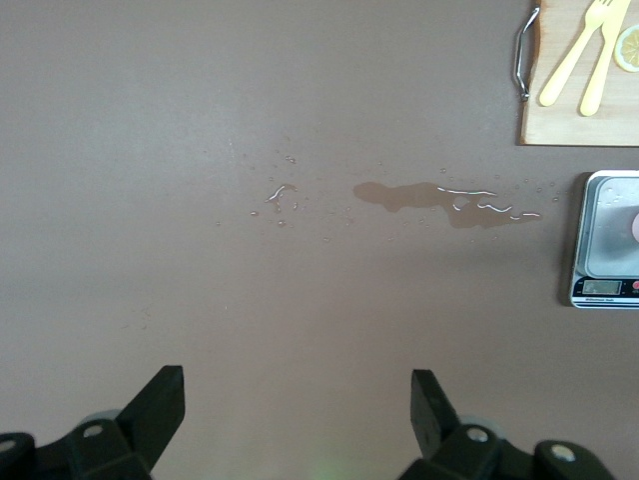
Q: Need the camera-distance difference: the surface at (234, 415) minus the surface at (63, 71). (Unit: centimeters)
A: 11.3
Q: Need the camera-distance difference: the surface at (405, 387) minus the surface at (435, 42). (Unit: centimeters)
A: 11.3
Q: What's the z-distance of the surface at (471, 159) from the camera? (Unit: centimeters)
A: 55.4
Q: Depth to the surface at (334, 365), please. (Unit: centimeters)
A: 62.9
Q: Judging from the image, how far is the surface at (26, 287) from the surface at (435, 42)? (Unit: centimeters)
A: 72.0
